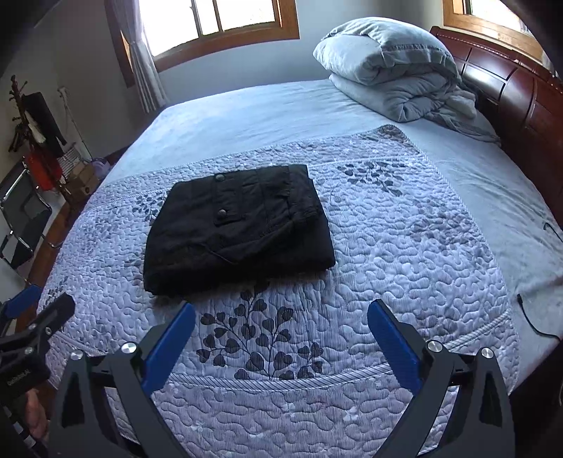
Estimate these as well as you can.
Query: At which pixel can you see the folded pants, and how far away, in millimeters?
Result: (239, 229), 318 millimeters
